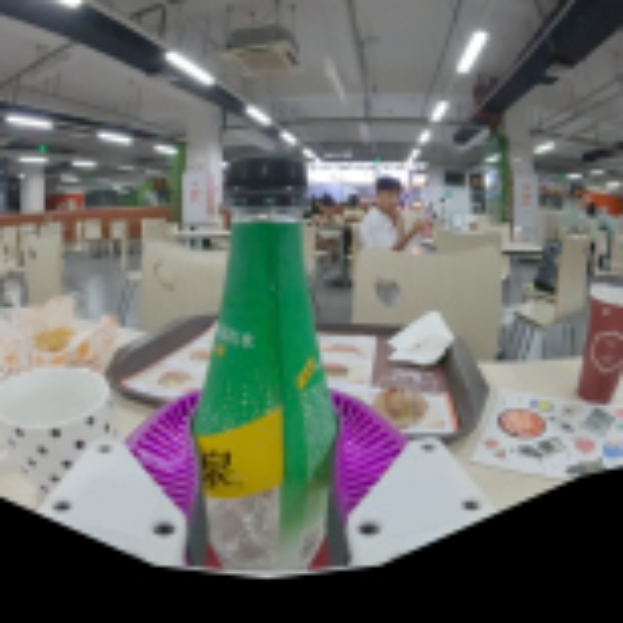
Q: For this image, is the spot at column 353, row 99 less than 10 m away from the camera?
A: yes
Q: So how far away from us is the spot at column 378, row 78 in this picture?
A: 5.0 m.
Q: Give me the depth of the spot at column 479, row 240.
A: Approximately 1.4 m.
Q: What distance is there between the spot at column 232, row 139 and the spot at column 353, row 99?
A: Roughly 3.1 m.
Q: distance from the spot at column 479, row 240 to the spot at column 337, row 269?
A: I'd say 3.4 m.
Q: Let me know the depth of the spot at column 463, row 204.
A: The camera is 6.8 m from the spot at column 463, row 204.
